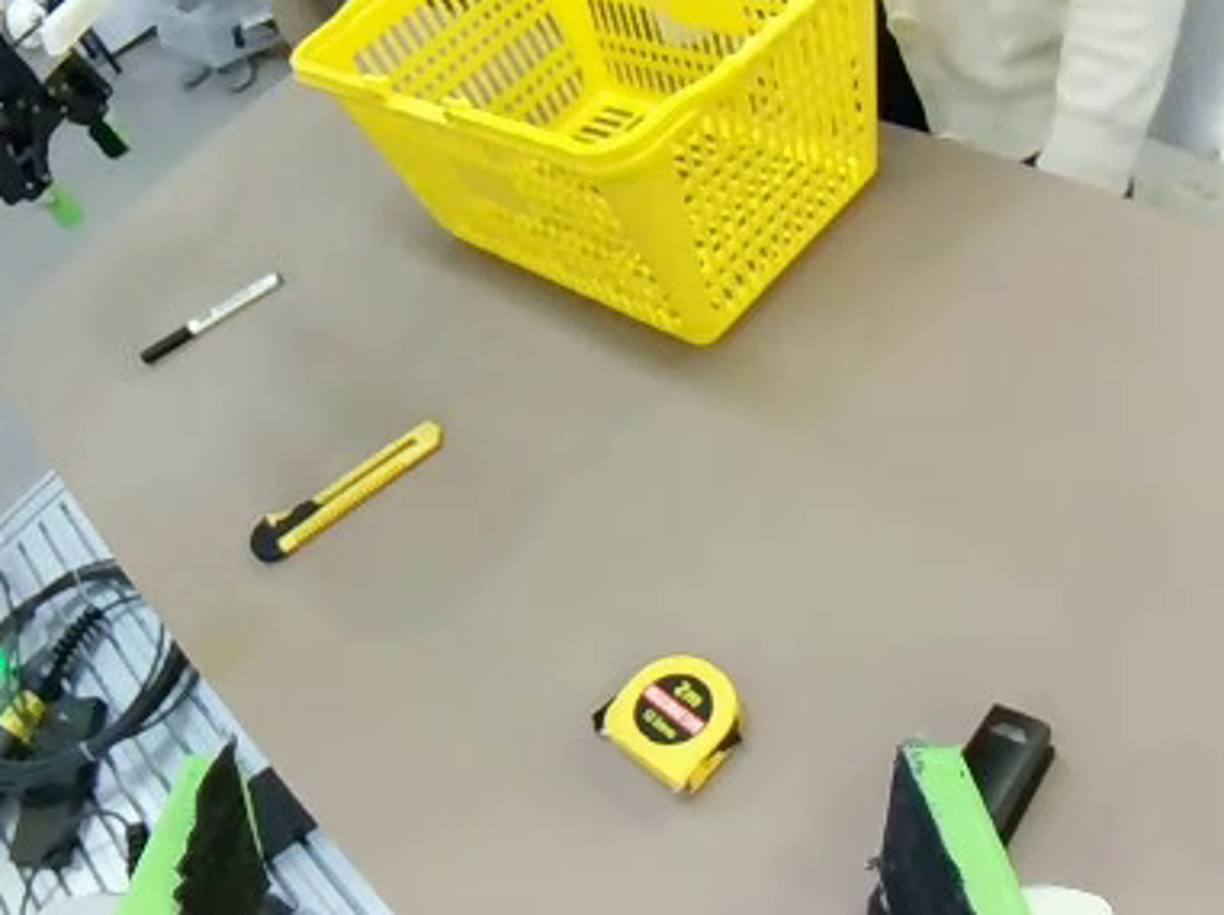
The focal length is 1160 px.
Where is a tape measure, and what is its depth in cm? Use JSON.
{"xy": [673, 717], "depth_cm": 53.4}
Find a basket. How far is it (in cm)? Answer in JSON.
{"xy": [615, 78], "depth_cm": 91.3}
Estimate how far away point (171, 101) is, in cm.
350.2
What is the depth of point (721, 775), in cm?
53.0
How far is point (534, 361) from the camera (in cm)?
76.2
